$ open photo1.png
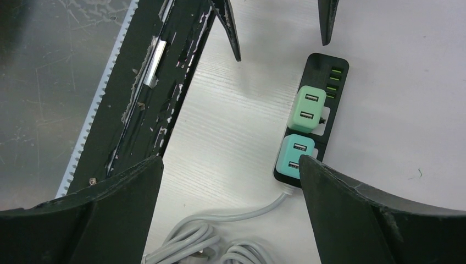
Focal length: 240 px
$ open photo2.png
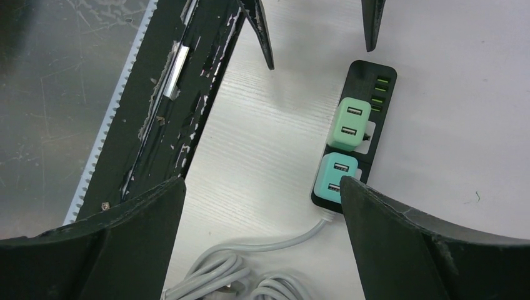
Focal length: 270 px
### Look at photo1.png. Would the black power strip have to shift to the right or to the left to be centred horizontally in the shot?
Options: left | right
left

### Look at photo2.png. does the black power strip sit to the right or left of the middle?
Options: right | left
right

